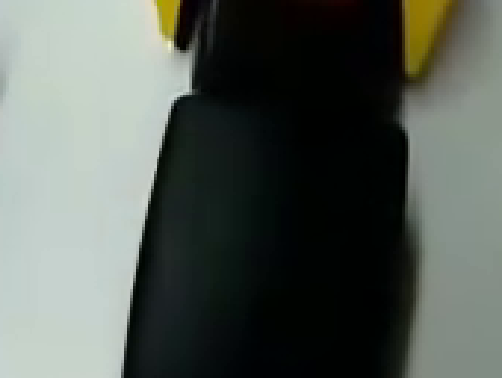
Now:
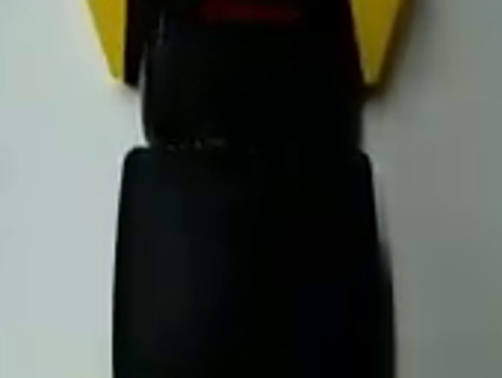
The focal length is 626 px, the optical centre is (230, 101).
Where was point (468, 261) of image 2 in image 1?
[85, 98]
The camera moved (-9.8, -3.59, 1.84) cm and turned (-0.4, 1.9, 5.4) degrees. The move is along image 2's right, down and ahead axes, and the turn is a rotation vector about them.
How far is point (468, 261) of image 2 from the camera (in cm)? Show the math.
In image 1: (85, 98)
Lens distortion: too large to triangulate
Depth ≈ 13.7 cm
